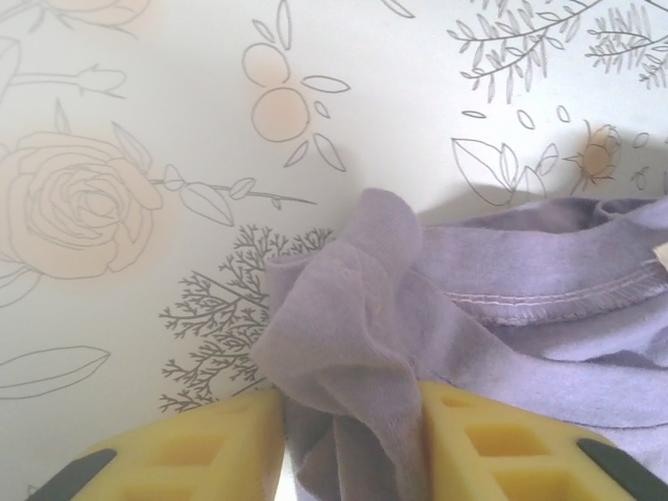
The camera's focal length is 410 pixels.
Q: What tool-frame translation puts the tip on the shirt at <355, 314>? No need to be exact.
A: Travel 0 inches right, 1 inch up and 0 inches back.
